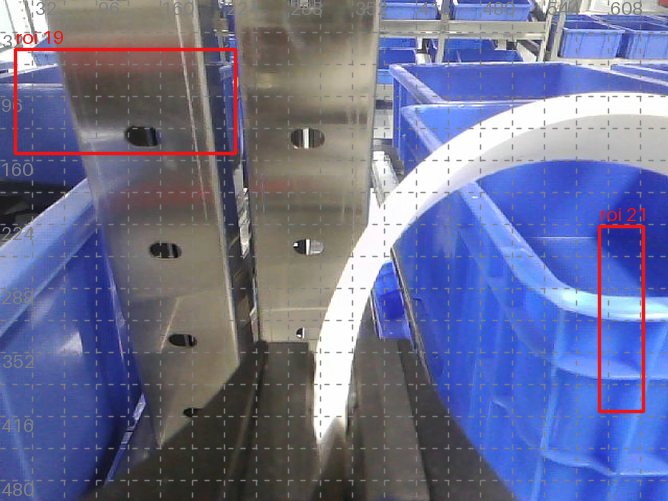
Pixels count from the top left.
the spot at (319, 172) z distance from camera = 194 mm.
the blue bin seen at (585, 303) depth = 186 mm.
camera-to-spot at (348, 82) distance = 178 mm.
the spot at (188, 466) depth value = 70 mm.
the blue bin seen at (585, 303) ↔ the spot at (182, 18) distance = 168 mm.
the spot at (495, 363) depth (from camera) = 256 mm.
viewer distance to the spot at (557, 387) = 205 mm.
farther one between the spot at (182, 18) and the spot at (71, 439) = The spot at (71, 439).
